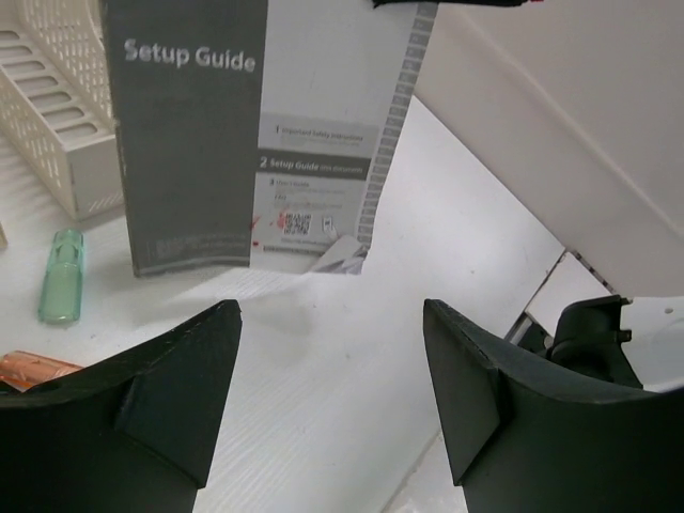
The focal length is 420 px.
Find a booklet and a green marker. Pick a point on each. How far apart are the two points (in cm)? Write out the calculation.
Booklet: pixel (257, 128), depth ≈ 26.3 cm
Green marker: pixel (61, 276), depth ≈ 33.0 cm
Offset across the image ≈ 19.5 cm
Depth offset = 33.0 - 26.3 = 6.7 cm
Straight-line distance = √(offset across the image² + depth offset²) = √(19.5² + 6.7²) = 20.6 cm
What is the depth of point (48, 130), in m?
0.309
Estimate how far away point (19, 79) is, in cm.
41.3
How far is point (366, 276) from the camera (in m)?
0.474
